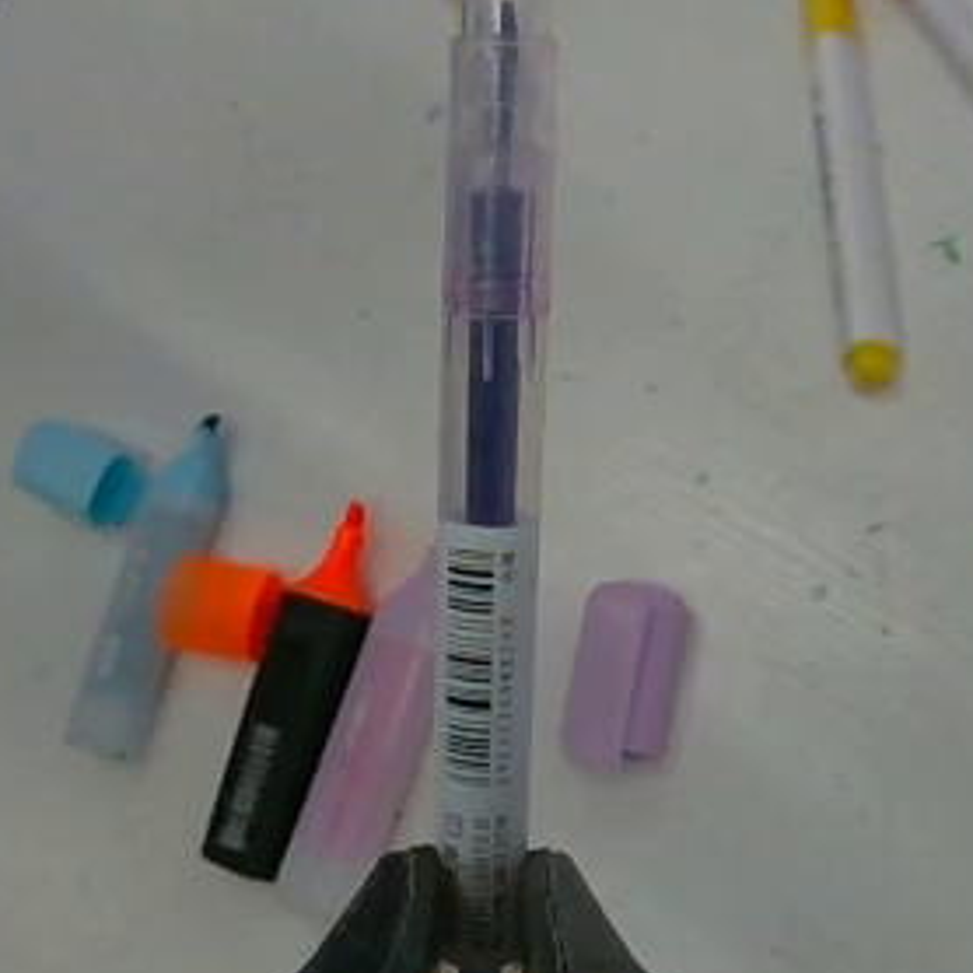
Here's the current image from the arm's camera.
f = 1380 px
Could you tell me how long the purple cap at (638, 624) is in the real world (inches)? 1.7 inches, roughly.
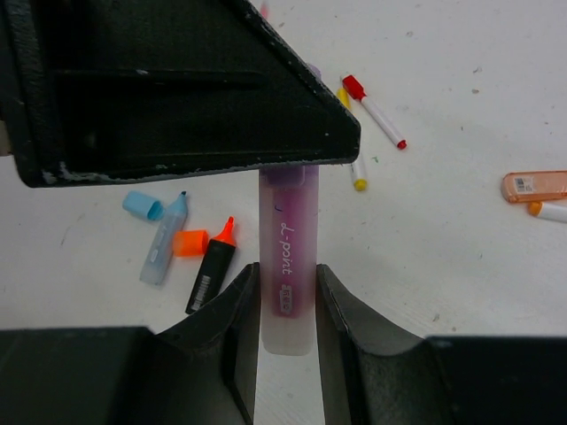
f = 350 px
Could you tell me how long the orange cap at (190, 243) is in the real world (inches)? 1.4 inches, roughly.
